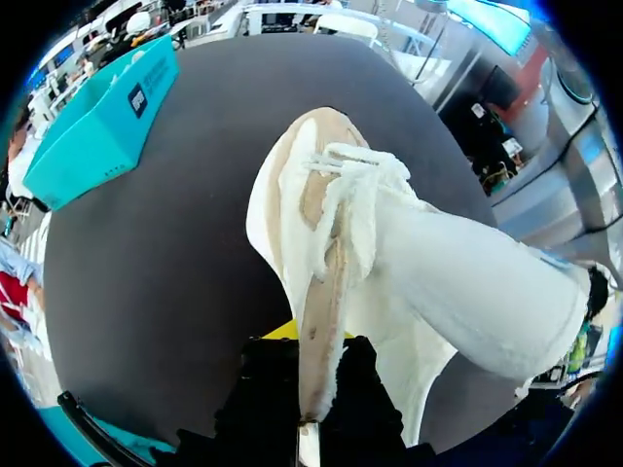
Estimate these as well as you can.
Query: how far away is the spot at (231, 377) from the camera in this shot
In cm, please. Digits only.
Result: 17.0
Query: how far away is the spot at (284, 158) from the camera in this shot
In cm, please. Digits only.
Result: 12.4
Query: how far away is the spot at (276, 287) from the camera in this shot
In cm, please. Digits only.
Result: 20.9
